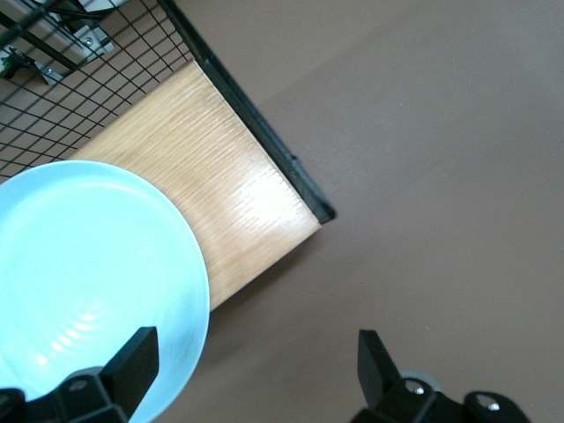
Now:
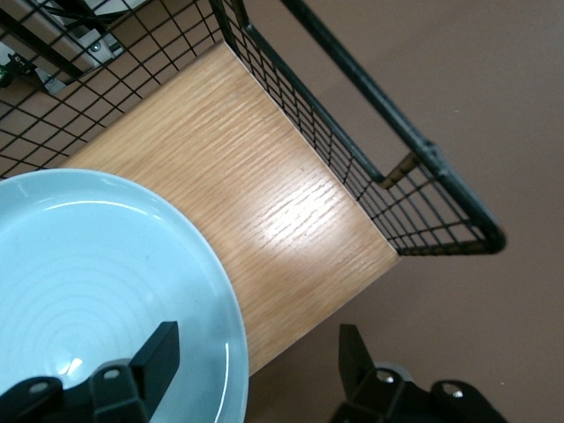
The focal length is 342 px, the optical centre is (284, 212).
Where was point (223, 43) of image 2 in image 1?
[193, 62]
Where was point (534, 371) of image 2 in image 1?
[451, 317]
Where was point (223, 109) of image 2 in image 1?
[193, 114]
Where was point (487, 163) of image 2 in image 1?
[424, 149]
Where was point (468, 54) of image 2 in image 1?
[412, 54]
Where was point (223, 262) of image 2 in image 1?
[194, 228]
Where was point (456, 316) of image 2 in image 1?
[392, 275]
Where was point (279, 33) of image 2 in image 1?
[251, 32]
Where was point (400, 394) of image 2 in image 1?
on the gripper
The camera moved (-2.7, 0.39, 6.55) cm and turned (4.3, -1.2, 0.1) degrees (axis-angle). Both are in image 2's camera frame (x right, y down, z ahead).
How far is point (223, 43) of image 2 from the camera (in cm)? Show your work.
In image 1: (193, 62)
Lens distortion: small
With the camera's turn undone = (193, 62) rotated by (-4.3, 1.2, -0.1) degrees = (203, 93)
Disparity in y = 93 − 43 = 50 px
Pixels from centre = 93 − 212 = -119 px
Depth = (focal length × move down − pixels from centre × move ahead) / disparity = (342 × 0.39 − (-119) × 6.55) / 50 = (133.38 − (-779.45)) / 50 = 912.83 / 50 = 18.3 cm
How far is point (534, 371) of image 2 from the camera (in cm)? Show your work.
In image 1: (451, 317)
Lens distortion: small
With the camera's turn undone = (451, 317) rotated by (-4.3, 1.2, -0.1) degrees = (465, 347)
Disparity in x = 465 − 534 = -69 px
Pixels from centre = 465 − 284 = 181 px
Depth = (focal length × move right − pixels from centre × move ahead) / disparity = (342 × (-2.7) − 181 × 6.55) / (-69) = (-923.4 − 1185.55) / (-69) = -2108.95 / (-69) = 30.6 cm
